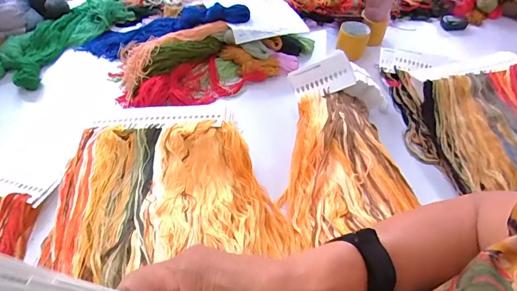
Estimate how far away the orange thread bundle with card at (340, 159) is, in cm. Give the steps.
Edge pixels: (290, 73), (367, 227)
Actual span ≈ 34.8 cm
Span in pixels = √((367 − 290)² + (227 − 73)²) = 172 px
Focal length ≈ 350 px
Depth = focal length × actual span ÷ span in pixels = 350 × 34.8 ÷ 172 = 70.8 cm
